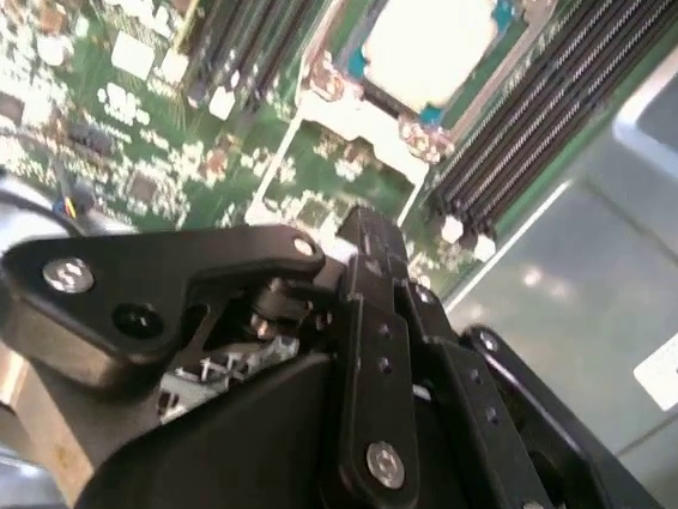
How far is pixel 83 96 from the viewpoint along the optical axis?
0.196m

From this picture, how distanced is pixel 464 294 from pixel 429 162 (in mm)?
77

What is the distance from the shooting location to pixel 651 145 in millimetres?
187

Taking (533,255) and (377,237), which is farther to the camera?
(533,255)

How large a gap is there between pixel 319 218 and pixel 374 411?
0.165 metres

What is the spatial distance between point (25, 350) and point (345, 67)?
0.158 metres

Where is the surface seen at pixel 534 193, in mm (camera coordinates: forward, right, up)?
(225, 94, 29)

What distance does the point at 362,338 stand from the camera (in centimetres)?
8.8

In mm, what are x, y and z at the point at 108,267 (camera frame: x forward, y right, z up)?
(75, -36, -2)

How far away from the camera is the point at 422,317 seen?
11.5 centimetres

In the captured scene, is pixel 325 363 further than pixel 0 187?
No

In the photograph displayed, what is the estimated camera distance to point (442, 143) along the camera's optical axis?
0.686ft

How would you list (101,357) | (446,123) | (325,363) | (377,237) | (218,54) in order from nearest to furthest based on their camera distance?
(101,357)
(325,363)
(377,237)
(218,54)
(446,123)

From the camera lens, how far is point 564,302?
189mm

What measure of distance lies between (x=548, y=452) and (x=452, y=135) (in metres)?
0.146

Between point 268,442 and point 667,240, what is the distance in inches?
6.27

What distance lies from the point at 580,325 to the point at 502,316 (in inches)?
1.72

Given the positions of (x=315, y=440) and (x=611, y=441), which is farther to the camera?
(x=611, y=441)

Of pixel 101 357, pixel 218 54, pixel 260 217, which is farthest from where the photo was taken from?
pixel 260 217

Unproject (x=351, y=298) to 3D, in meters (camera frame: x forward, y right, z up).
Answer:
(0.102, 0.003, -0.010)

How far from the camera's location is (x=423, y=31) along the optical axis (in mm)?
180

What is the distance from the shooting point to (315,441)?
0.232ft

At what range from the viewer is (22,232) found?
0.247 metres
